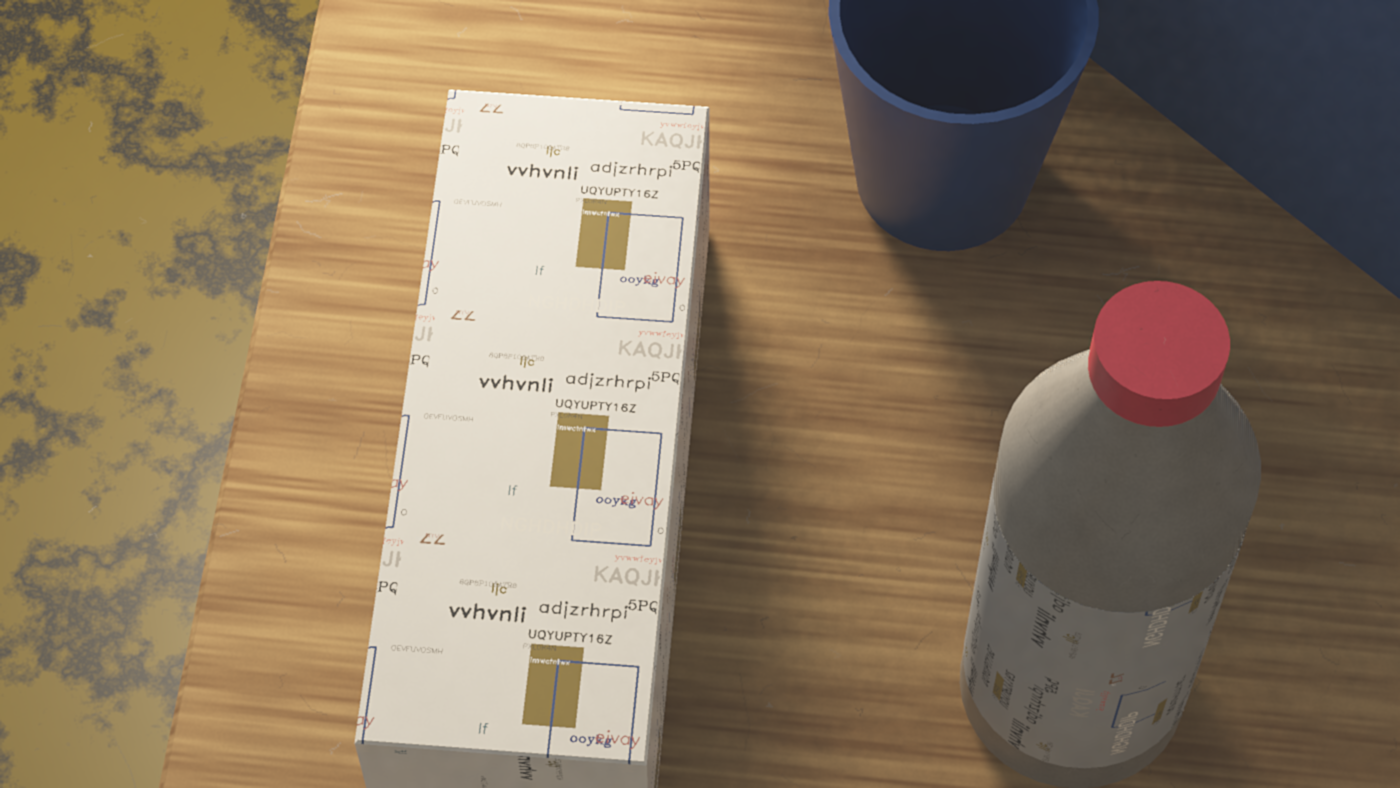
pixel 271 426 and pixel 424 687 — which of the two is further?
pixel 271 426

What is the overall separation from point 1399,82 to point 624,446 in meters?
0.233

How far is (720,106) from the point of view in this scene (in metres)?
0.942

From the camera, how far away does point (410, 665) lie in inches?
30.79

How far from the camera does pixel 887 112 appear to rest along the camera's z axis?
847 mm

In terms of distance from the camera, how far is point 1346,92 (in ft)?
2.822

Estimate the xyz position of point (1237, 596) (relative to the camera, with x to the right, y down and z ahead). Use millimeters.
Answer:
(150, 57, 863)

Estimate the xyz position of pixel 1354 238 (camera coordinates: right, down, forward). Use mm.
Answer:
(192, -46, 906)

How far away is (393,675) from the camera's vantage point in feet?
2.562

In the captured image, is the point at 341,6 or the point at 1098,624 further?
the point at 341,6

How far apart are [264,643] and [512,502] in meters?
0.098

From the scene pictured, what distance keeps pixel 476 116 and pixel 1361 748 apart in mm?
299

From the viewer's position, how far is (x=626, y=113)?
2.828ft

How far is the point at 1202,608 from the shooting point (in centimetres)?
75.1

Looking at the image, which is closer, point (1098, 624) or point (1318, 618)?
point (1098, 624)

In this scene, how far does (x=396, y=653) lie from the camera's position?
78.4 cm

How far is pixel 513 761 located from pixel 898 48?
0.260 meters
